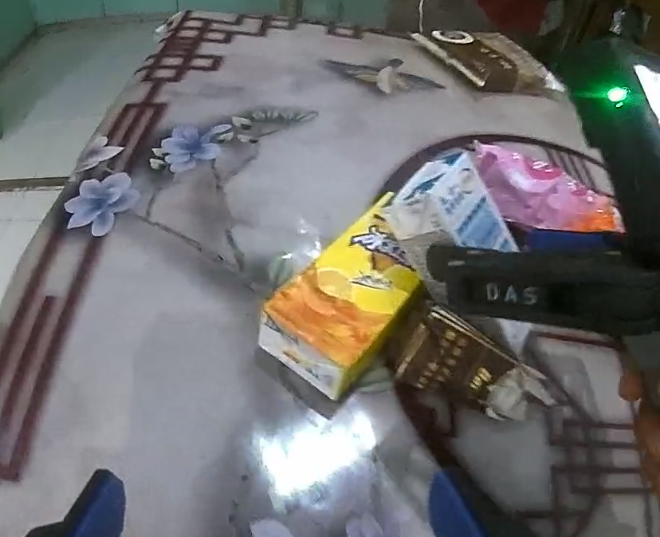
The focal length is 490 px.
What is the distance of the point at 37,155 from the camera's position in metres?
1.49

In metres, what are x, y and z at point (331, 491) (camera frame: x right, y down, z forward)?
(0.003, 0.113, 0.231)

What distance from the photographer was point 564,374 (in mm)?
298

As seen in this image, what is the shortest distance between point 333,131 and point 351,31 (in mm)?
247

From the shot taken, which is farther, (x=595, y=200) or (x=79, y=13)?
(x=79, y=13)

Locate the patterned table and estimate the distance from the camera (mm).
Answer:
[202,341], 277 mm

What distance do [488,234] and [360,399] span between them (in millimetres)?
117

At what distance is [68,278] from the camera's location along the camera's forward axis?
11.56 inches

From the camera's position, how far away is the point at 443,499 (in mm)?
101

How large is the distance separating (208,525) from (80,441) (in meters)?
0.08

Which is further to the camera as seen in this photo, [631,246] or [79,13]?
[79,13]

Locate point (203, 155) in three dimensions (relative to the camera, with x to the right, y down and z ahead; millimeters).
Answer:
(-101, -95, 387)

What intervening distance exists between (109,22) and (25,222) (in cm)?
155.0

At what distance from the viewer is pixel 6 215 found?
1294 mm

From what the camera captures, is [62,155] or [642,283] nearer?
[642,283]

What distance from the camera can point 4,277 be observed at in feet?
3.76

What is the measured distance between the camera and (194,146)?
393 mm

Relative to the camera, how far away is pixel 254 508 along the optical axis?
8.65 inches
